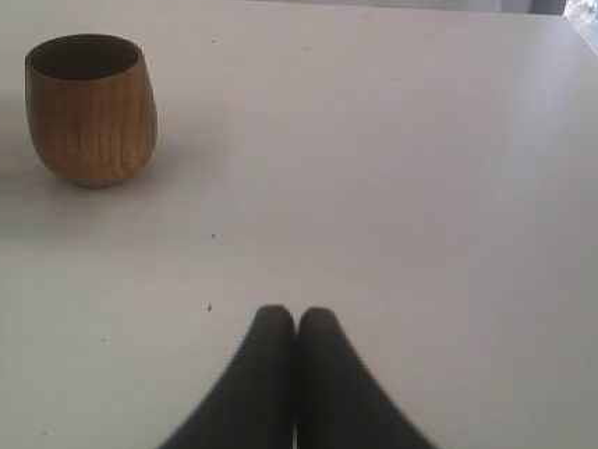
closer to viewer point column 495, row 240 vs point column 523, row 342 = Point column 523, row 342
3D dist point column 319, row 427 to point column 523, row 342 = 310 millimeters
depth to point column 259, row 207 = 447 millimeters
